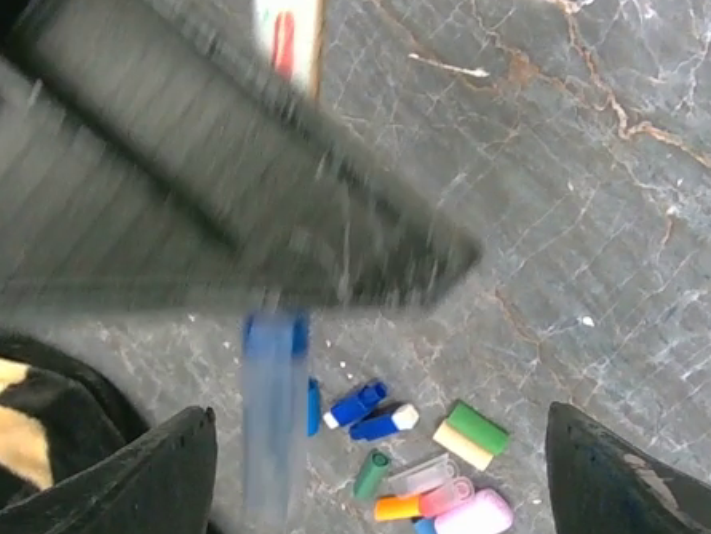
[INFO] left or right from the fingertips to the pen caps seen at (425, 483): right
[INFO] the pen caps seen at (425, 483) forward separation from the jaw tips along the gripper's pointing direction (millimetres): 91
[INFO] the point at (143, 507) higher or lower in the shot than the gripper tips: lower
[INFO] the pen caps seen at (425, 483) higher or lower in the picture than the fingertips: lower
